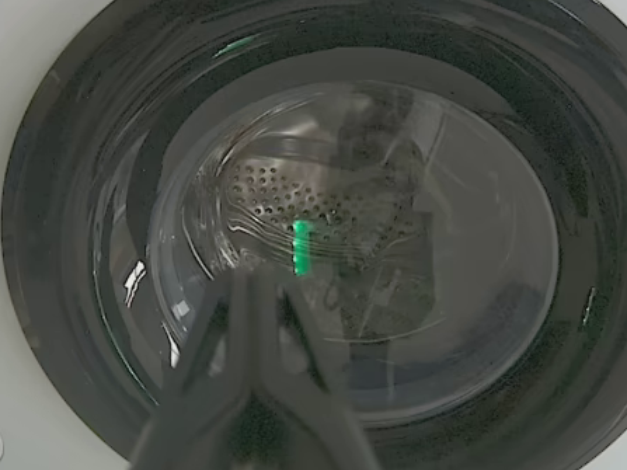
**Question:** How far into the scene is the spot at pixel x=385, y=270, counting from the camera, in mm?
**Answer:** 542 mm

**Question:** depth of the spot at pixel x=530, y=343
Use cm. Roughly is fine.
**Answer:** 52 cm

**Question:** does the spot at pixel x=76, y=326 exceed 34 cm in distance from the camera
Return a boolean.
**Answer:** true

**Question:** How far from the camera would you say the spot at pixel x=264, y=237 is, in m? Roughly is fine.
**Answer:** 0.53 m

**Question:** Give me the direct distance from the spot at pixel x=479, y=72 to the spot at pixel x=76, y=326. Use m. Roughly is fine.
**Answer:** 0.32 m

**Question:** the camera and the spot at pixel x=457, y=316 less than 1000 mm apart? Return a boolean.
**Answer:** true

